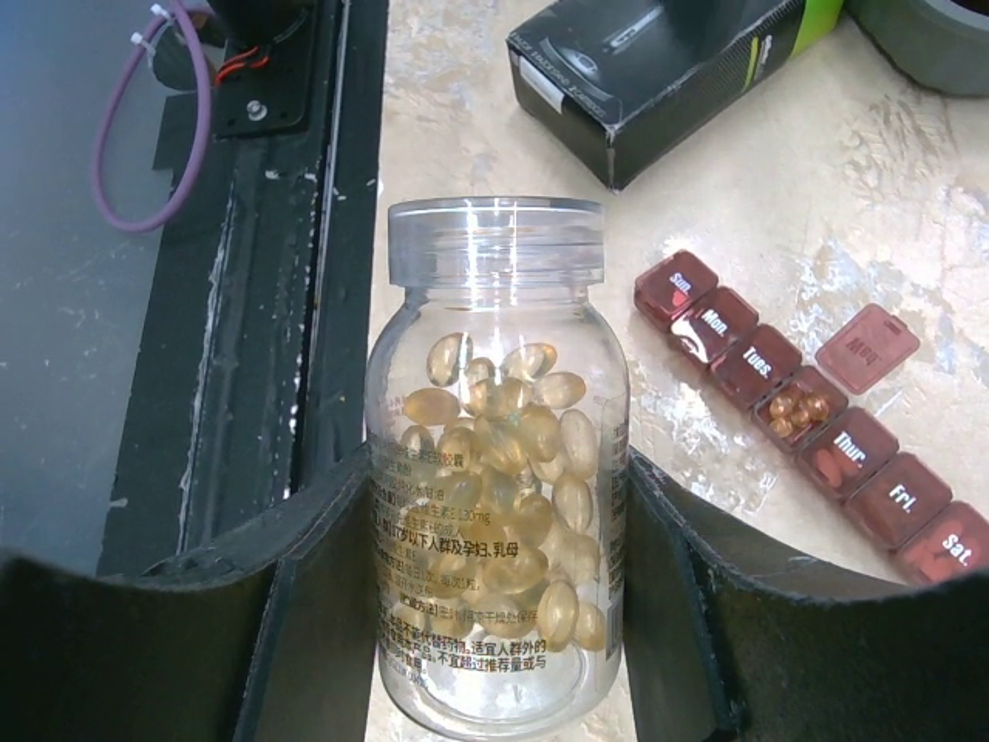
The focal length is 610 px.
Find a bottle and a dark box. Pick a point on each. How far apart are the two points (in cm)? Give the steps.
Bottle: at (496, 402), depth ~ 9.8 cm
Dark box: at (623, 78), depth ~ 32.8 cm
Difference across the image ~ 18.0 cm
Depth difference = 32.8 - 9.8 = 23.0 cm
Distance = sqrt(difference across the image**2 + depth difference**2) = sqrt(18.0**2 + 23.0**2) = 29.2 cm
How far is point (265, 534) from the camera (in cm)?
8.6
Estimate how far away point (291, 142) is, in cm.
41.9
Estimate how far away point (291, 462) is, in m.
0.346
